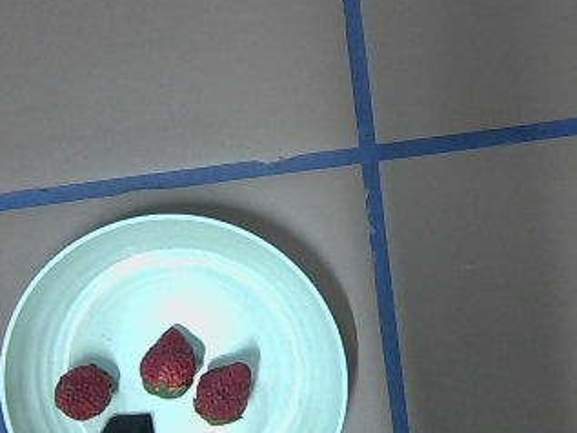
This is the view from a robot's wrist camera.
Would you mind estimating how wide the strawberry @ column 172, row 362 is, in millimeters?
about 31 millimeters
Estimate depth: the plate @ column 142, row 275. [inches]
about 19.2 inches
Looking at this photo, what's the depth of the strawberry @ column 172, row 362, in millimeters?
about 475 millimeters
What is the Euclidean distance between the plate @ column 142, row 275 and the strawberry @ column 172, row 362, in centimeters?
about 5.4 centimeters
